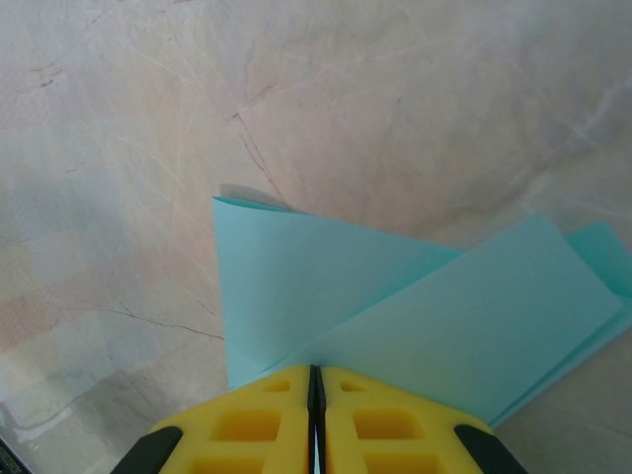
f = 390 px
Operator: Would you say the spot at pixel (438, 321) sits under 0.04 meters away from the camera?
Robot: No
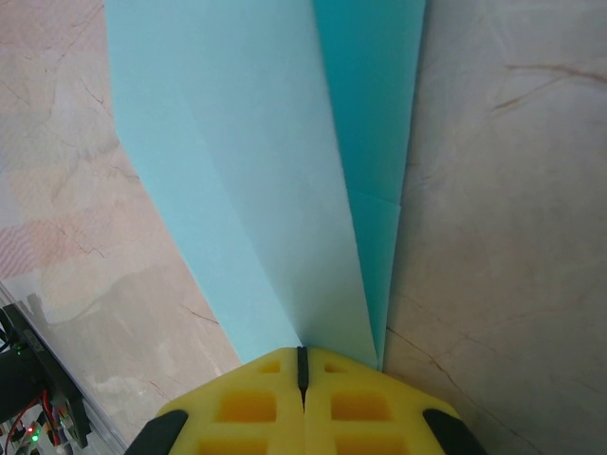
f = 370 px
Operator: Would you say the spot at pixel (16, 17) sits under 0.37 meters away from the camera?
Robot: Yes
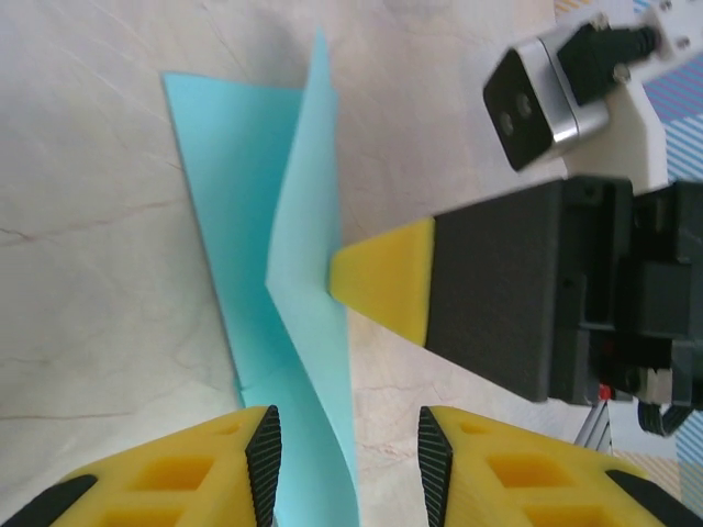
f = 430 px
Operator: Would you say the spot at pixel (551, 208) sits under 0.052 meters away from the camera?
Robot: No
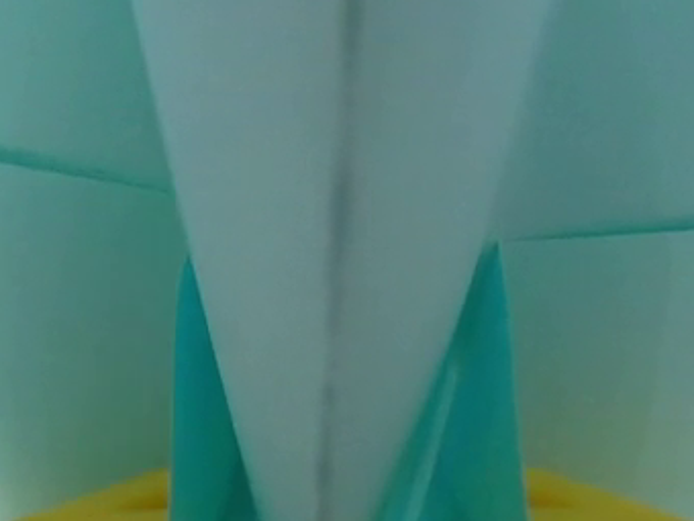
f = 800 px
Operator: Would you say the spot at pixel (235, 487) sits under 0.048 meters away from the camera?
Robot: No
